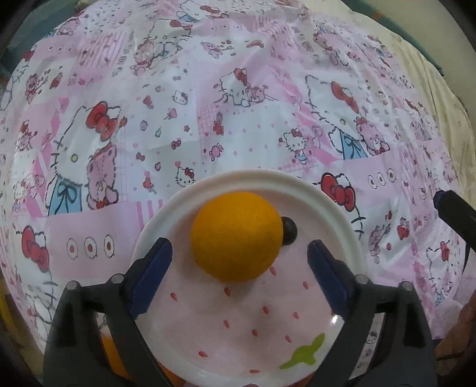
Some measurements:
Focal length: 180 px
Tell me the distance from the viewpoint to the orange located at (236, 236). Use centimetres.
10.4 centimetres.

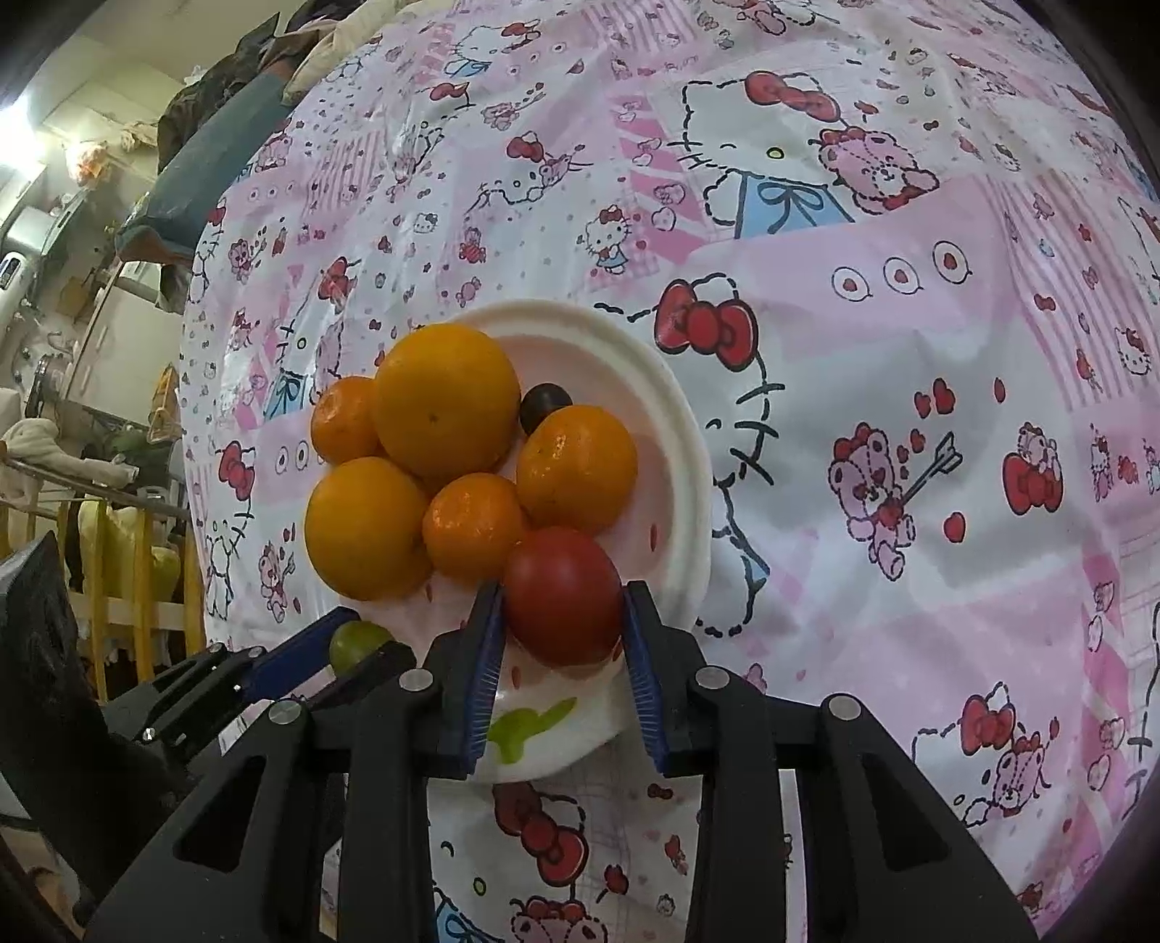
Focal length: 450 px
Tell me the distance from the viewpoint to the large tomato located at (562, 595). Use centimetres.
11.0 centimetres.

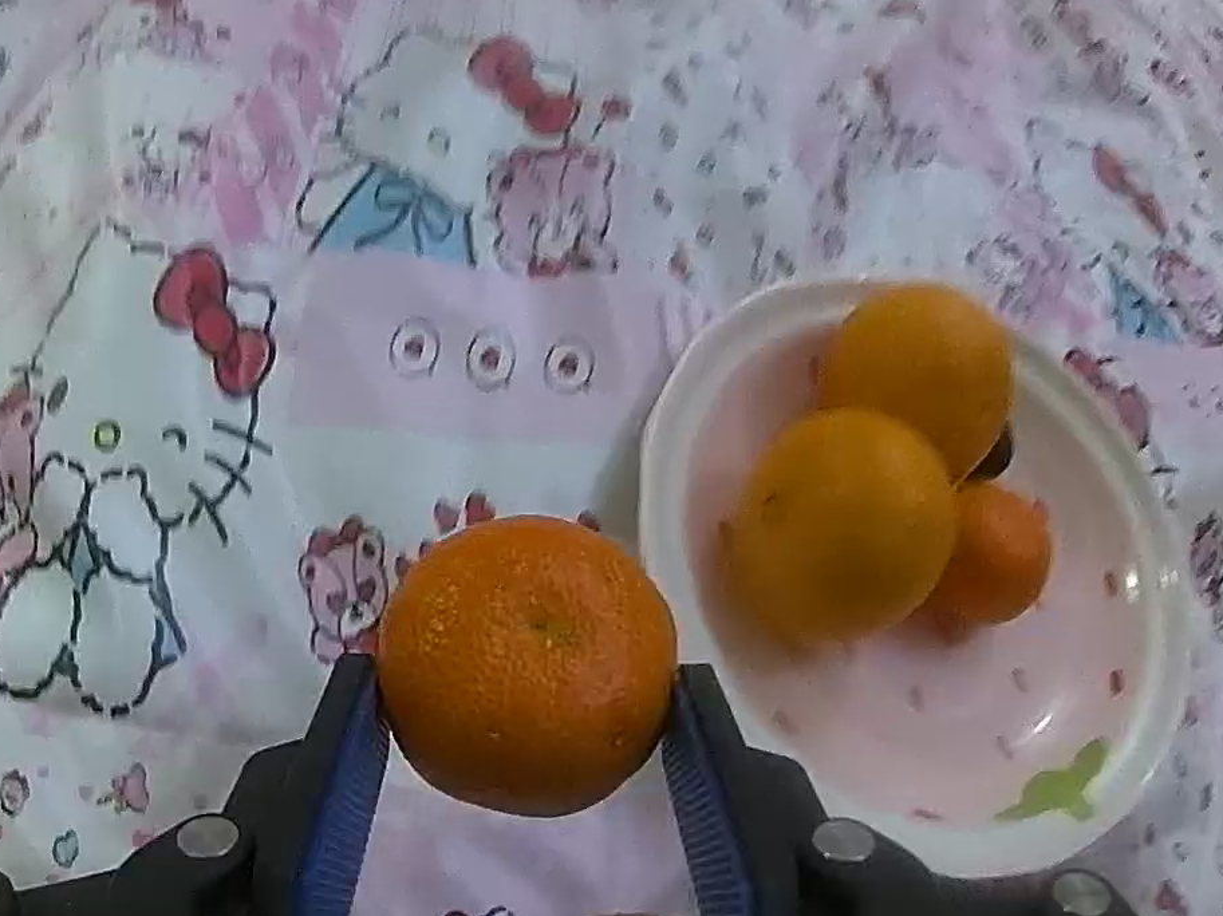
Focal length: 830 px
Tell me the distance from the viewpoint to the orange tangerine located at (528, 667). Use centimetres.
10.4 centimetres.

